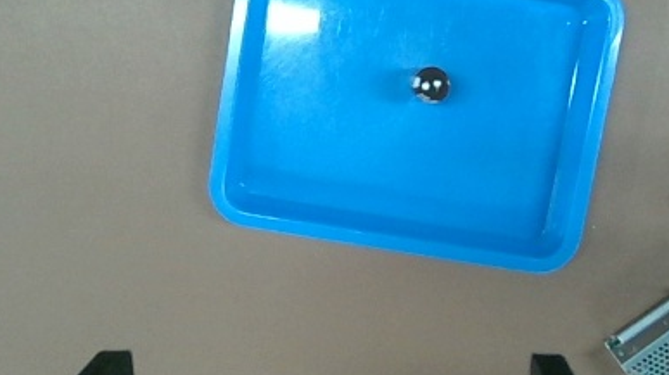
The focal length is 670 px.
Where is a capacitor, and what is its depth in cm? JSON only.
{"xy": [429, 83], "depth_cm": 55.6}
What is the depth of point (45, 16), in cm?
59.7
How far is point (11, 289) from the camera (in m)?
0.622
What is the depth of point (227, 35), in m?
0.603
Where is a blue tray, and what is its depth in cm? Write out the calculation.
Location: (403, 237)
Opposite edges: (225, 68), (602, 131)
Size in the image = √((602 - 225)² + (131 - 68)²) = 382 px
True size ≈ 33.3 cm
Distance from the camera = focal length · true size / size in the image = 670 · 33.3 / 382 = 58.4 cm
